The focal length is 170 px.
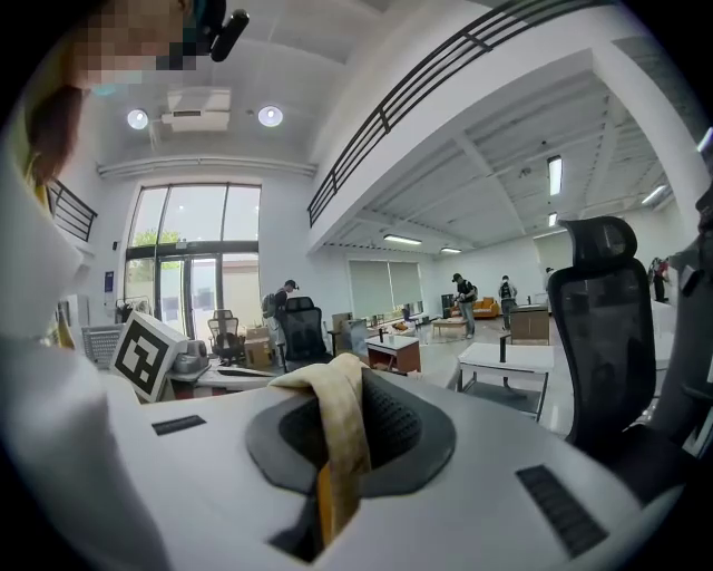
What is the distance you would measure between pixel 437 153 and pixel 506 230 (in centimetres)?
440.3

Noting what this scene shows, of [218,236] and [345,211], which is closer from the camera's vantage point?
[345,211]

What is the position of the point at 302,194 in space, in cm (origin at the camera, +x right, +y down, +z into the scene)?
(-160.3, -268.1, 436.1)

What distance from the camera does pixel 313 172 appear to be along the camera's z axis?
4.323 metres

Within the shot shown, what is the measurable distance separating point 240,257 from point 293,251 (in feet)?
4.496

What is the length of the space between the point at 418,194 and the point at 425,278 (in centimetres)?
477.9

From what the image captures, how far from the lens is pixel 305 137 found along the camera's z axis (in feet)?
11.605

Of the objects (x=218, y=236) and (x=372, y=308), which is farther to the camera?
(x=372, y=308)

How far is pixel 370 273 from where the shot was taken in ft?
17.870

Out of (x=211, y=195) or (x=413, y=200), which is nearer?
(x=413, y=200)

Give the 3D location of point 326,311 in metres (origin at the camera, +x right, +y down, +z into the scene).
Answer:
(-0.822, 0.647, 4.379)

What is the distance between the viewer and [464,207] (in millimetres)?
2981

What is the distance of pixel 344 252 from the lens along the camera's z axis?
4911 mm

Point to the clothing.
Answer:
(337,431)

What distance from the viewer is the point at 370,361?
7.377 ft

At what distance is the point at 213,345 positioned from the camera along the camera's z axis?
7.728ft

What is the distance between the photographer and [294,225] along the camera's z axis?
4.170 meters

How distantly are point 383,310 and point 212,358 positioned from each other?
5.078m
